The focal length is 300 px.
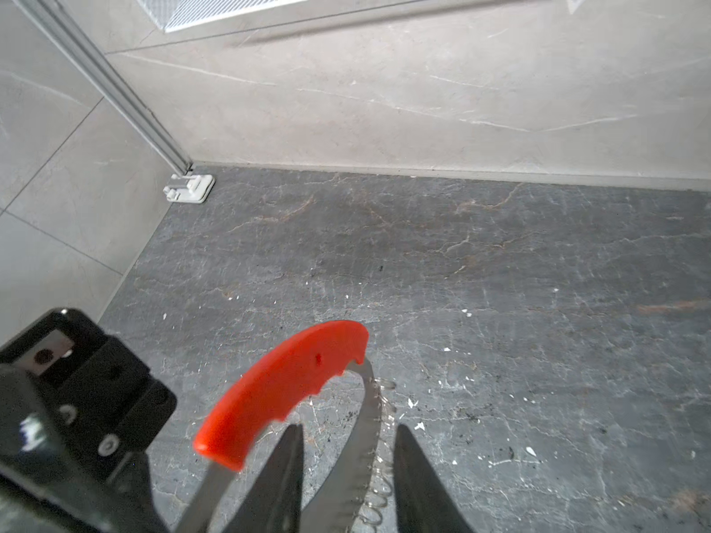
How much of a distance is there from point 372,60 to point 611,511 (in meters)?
0.53

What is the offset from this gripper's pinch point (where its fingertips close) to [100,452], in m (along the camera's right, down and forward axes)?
(-0.106, 0.022, 0.027)

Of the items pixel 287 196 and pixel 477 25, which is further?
pixel 287 196

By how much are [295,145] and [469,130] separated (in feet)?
1.04

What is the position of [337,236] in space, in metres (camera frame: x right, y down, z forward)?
(-0.032, -0.047, 0.499)

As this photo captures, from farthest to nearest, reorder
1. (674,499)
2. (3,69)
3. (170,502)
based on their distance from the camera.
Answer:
(3,69)
(170,502)
(674,499)

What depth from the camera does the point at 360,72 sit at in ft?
1.39

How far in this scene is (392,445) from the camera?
0.705ft

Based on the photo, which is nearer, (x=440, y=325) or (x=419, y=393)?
(x=419, y=393)

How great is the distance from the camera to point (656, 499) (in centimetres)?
27.6

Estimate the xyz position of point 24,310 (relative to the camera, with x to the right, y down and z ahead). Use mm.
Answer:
(-571, 70, 504)

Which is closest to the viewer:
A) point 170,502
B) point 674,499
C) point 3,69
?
point 674,499

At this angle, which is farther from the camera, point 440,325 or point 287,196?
point 287,196

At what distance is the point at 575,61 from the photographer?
13.21 inches

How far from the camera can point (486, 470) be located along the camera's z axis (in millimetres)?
314

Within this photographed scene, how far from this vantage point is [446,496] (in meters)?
0.07

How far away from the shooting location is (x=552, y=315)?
366 millimetres

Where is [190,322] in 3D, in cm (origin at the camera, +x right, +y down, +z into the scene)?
(-27.6, 8.7, 49.4)

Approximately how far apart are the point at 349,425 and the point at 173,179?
0.62 m

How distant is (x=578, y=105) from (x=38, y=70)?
2.692 ft

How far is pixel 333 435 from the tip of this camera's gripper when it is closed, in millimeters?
305

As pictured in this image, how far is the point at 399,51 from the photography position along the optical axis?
38.3 cm

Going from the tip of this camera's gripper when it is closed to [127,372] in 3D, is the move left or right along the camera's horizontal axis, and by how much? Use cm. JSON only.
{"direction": "left", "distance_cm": 10.6}

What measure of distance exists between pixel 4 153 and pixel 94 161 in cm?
12.1

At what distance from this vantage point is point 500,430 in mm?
327

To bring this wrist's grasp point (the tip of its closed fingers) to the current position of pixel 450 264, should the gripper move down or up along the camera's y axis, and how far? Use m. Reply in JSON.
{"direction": "up", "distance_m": 0.054}

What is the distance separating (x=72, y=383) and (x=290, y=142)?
20.93 inches
